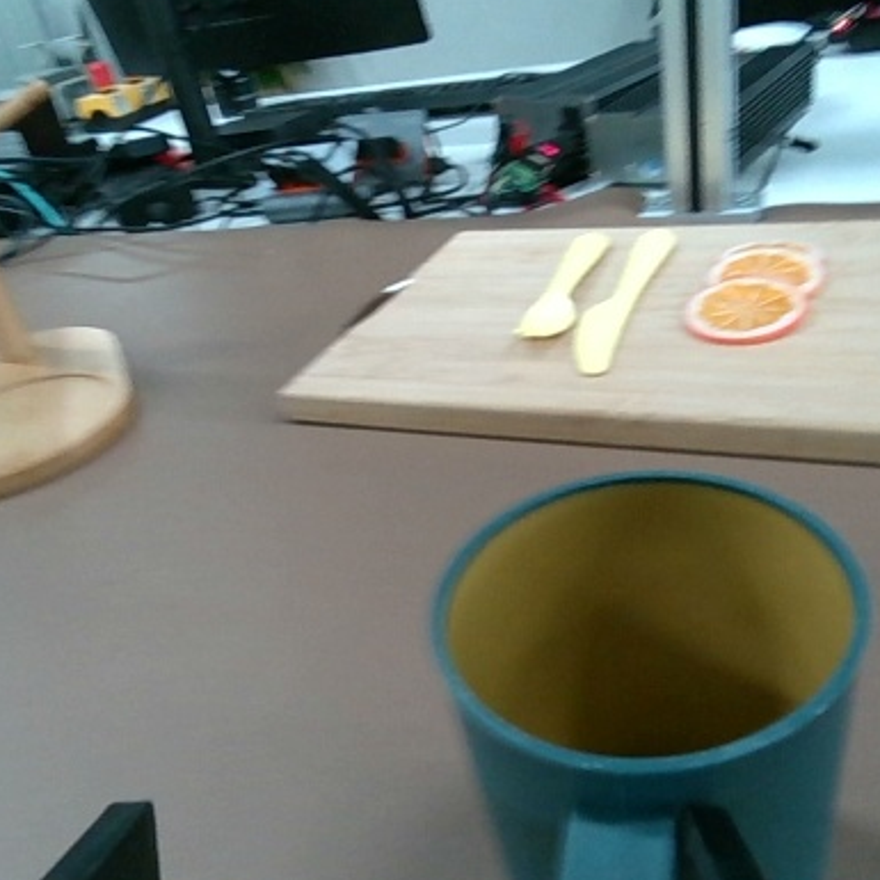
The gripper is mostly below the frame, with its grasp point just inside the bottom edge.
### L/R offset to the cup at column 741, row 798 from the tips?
For the cup at column 741, row 798: 55 millimeters right.

